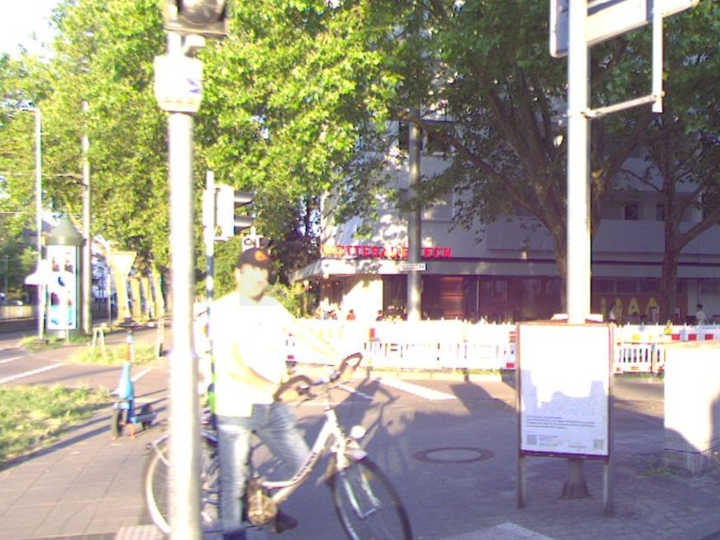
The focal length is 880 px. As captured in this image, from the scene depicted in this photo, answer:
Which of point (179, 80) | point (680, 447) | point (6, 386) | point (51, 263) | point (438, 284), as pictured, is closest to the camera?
point (179, 80)

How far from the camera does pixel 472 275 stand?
3795 cm

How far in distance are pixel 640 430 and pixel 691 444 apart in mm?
1992

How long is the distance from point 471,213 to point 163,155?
20494 millimetres

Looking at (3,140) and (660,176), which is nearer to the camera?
(660,176)

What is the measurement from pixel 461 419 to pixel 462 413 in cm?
70

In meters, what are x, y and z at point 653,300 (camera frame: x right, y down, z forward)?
(13.57, 1.30, 38.98)

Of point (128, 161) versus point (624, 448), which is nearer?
point (624, 448)

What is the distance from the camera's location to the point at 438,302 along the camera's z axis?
42.8 meters

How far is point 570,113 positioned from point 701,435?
2.66 meters

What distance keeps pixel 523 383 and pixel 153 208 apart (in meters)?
39.5

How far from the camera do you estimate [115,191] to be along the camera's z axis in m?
43.5

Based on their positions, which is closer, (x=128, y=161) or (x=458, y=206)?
(x=458, y=206)

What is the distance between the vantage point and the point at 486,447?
7915mm

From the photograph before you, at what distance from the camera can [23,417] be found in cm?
1156

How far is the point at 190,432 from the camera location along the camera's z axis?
4280 mm

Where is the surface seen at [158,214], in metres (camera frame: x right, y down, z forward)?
(-9.28, -2.50, 43.33)

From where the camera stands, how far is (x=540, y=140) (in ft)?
88.2

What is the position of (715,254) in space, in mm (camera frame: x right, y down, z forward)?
(16789, -716, 39598)

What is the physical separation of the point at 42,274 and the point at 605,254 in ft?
75.7

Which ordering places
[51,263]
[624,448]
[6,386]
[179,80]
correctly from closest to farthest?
[179,80], [624,448], [6,386], [51,263]

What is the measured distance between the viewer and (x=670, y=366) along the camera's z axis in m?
6.76

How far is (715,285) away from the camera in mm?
39967
